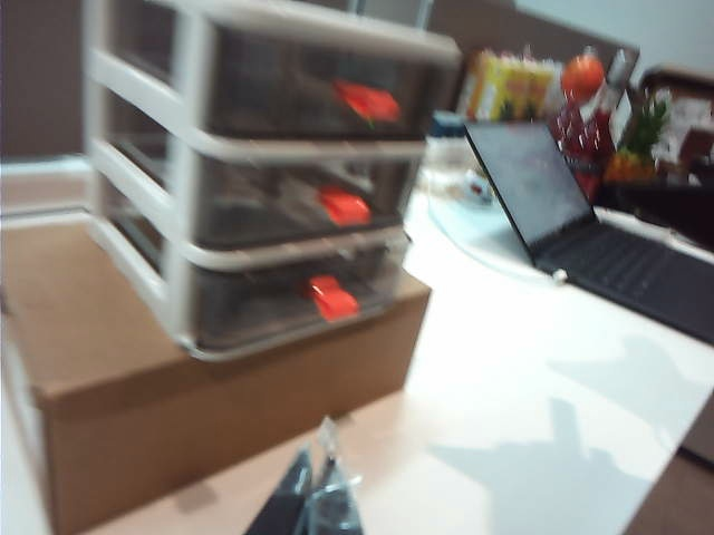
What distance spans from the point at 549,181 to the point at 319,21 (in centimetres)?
67.7

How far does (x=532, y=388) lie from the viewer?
423 mm

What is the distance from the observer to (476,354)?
0.452m

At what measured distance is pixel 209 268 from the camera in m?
0.228

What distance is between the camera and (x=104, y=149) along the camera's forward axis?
0.951 ft

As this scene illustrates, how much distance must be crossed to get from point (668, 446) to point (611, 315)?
0.688 ft

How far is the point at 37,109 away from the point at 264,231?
1.624 ft

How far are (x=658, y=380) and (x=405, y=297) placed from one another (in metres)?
0.291

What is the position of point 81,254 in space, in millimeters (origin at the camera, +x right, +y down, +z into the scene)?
(-174, -9, 312)

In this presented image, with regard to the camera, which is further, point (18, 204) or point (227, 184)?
point (18, 204)

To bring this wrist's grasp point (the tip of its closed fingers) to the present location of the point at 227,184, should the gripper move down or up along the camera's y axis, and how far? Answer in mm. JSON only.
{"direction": "up", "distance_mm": 73}

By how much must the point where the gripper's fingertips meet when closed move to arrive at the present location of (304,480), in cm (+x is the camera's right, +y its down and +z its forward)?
(-0.2, -0.1, -0.6)

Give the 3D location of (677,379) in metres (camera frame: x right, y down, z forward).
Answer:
(0.291, 0.103, 0.475)

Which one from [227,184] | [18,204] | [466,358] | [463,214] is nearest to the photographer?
[227,184]

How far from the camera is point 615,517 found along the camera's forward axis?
0.316 meters

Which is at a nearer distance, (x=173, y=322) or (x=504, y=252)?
(x=173, y=322)

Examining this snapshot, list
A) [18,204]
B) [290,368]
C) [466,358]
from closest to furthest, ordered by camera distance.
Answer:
[290,368] → [466,358] → [18,204]

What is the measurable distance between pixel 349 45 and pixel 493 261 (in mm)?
483

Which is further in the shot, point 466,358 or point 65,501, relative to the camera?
point 466,358

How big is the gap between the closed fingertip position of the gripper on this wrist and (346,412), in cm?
25.9

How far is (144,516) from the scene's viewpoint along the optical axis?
10.30 inches

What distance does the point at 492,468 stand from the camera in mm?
335

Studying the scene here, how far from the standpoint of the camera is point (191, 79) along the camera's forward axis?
7.63 inches

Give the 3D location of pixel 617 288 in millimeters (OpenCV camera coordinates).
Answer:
(306, 23, 622)

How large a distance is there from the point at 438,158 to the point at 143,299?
2.297 feet

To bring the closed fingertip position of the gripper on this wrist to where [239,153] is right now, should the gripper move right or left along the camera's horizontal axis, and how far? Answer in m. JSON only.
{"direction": "left", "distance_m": 0.042}

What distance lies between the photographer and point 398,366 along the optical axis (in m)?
0.362
